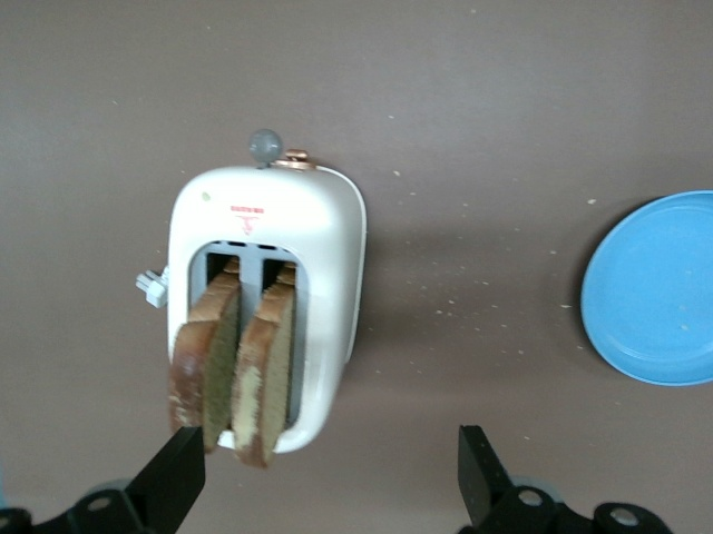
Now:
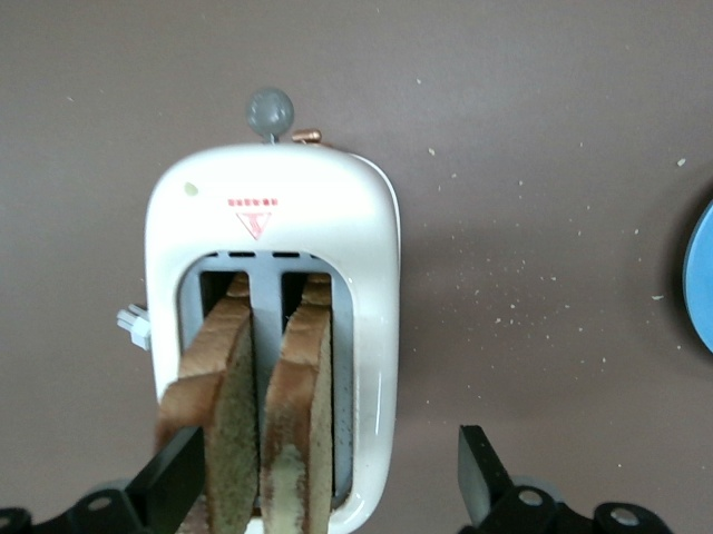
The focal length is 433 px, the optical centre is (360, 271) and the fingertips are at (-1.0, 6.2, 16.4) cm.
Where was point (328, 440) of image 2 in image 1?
[284, 377]
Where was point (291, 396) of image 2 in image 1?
[258, 338]
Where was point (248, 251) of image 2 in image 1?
[241, 242]
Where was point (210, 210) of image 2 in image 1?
[217, 212]
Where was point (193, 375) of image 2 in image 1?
[197, 320]
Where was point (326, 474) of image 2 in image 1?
[280, 399]
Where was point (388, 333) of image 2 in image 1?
[334, 309]
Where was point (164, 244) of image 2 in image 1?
[183, 232]
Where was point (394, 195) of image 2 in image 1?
[363, 204]
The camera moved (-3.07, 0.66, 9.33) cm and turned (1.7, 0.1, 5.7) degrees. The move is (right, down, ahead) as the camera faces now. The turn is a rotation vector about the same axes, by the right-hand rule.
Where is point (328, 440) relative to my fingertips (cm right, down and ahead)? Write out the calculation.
In image 1: (284, 377)
Lens distortion: small
Corrected for the turn = (284, 377) rotated by (-1.7, -0.1, -5.7) degrees = (294, 398)
Disparity in y = 398 − 440 = -42 px
Pixels from centre = 398 − 271 = 127 px
Depth = (focal length × move down − pixels from centre × move ahead) / disparity = (433 × 0.66 − 127 × 9.33) / (-42) = (285.78 − 1184.91) / (-42) = -899.13 / (-42) = 21.4 cm
Right of the camera = (x − centre x) × depth / focal length = (328 − 360) × 21.4 / 433 = -1.6 cm
Down from the camera = (y − centre y) × depth / focal length = (440 − 271) × 21.4 / 433 = 8.4 cm
From the fingertips = (right, down, depth) − fingertips = (-1.6, 8.4, 21.4) − (-1.0, 6.2, 16.4) = (-0.6, 2.2, 5.0) cm
Between the fingers? no
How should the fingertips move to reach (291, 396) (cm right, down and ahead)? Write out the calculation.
In image 1: (258, 338)
Lens distortion: small
Corrected for the turn = (258, 338) rotated by (-1.7, -0.1, -5.7) degrees = (264, 361)
Disparity in y = 361 − 396 = -35 px
Pixels from centre = 361 − 271 = 90 px
Depth = (focal length × move down − pixels from centre × move ahead) / disparity = (433 × 0.66 − 90 × 9.33) / (-35) = (285.78 − 839.7) / (-35) = -553.92 / (-35) = 15.8 cm
Right of the camera = (x − centre x) × depth / focal length = (291 − 360) × 15.8 / 433 = -2.5 cm
Down from the camera = (y − centre y) × depth / focal length = (396 − 271) × 15.8 / 433 = 4.6 cm
From the fingertips = (right, down, depth) − fingertips = (-2.5, 4.6, 15.8) − (-1.0, 6.2, 16.4) = (-1.5, -1.6, -0.6) cm
Between the fingers? maybe
